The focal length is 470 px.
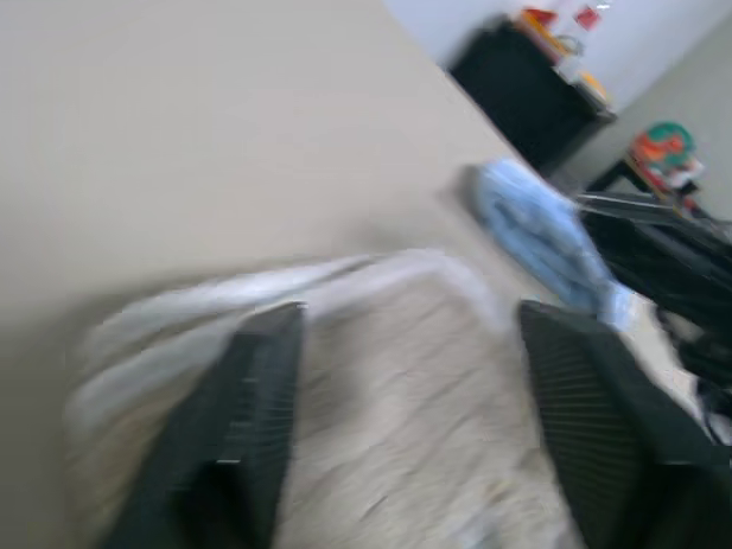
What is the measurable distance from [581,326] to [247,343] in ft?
0.187

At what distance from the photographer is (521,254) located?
36.8 centimetres

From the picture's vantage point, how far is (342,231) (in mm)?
228

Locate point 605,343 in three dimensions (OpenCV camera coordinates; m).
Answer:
(0.039, 0.011, 0.075)

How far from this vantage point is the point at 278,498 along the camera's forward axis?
7.6 cm

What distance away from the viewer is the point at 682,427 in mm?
62

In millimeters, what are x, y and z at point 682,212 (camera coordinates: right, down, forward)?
(108, -21, 157)

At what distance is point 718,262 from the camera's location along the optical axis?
15.1 centimetres

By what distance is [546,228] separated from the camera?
359 mm

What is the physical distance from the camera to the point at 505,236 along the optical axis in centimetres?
36.5

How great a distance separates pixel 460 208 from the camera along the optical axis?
1.217 feet

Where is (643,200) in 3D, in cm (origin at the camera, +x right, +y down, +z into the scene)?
(9.6, -2.5, 16.0)

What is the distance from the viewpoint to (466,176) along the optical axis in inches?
16.84
